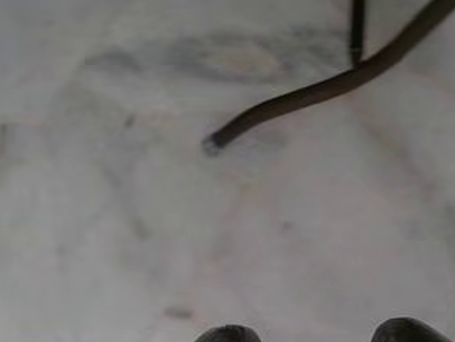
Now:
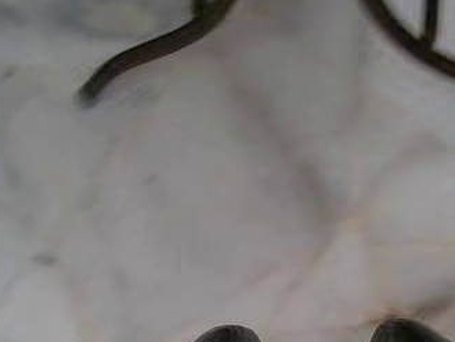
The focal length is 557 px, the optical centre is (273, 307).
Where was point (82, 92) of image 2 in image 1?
[209, 140]
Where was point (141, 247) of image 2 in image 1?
[279, 297]
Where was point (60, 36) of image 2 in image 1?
[180, 82]
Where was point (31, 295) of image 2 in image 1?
out of view
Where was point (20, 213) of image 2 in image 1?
[148, 266]
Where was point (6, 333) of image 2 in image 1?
out of view
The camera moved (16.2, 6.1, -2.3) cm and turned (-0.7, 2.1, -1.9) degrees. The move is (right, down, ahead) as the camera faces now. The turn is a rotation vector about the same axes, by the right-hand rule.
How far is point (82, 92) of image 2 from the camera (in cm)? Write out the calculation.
In image 1: (209, 140)
Lens distortion: small
Without the rotation = (209, 140) rotated by (0.7, -2.1, 1.9) degrees = (194, 129)
Shift in x = 194 - 82 = 112 px
Pixels from centre = 194 - 273 = -79 px
Depth = (focal length · move right - pixels from centre · move ahead) / shift = (557 · 16.2 - (-79) · (-2.3)) / 112 = (9023.4 - 181.7) / 112 = 8841.7 / 112 = 78.9 cm
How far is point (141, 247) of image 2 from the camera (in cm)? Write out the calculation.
In image 1: (279, 297)
Lens distortion: small
Without the rotation = (279, 297) rotated by (0.7, -2.1, 1.9) degrees = (259, 290)
Shift in x = 259 - 141 = 118 px
Pixels from centre = 259 - 273 = -14 px
Depth = (focal length · move right - pixels from centre · move ahead) / shift = (557 · 16.2 - (-14) · (-2.3)) / 118 = (9023.4 - 32.2) / 118 = 8991.2 / 118 = 76.2 cm
